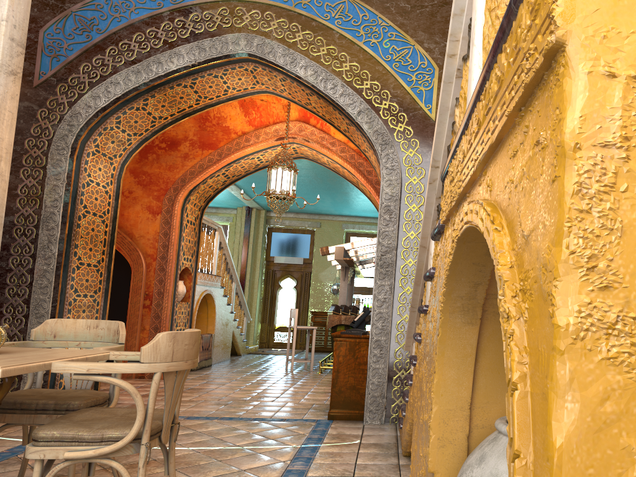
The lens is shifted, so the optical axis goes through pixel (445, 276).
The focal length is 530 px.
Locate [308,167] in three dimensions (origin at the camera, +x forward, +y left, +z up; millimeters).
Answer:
(11652, 3049, 2401)

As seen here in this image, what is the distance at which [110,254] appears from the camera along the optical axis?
7.15 metres

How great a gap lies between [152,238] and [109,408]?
23.1 ft

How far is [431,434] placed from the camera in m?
2.17

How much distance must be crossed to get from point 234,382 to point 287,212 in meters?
8.98

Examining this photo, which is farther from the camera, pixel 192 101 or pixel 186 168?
pixel 186 168

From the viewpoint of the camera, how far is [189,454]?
15.3 ft

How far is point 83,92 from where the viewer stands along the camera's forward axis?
20.5 feet

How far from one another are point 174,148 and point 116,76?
3346 millimetres

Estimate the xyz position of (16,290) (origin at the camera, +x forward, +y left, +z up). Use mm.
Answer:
(6034, 4892, -166)

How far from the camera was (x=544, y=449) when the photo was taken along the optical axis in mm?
767

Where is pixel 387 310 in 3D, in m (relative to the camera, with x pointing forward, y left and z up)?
(6.38, 0.70, -0.41)

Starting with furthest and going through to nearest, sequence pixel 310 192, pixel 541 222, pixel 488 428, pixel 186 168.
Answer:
pixel 310 192 > pixel 186 168 > pixel 488 428 > pixel 541 222

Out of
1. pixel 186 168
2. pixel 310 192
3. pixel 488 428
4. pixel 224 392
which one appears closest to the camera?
pixel 488 428

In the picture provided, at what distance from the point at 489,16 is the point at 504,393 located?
152 cm

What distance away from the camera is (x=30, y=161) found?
6.14m

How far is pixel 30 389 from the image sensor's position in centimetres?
373

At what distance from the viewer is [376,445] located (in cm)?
530

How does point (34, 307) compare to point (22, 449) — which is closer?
point (22, 449)

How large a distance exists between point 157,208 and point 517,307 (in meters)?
9.96

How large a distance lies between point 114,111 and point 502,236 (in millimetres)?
6984

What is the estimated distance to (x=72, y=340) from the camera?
3.96 metres
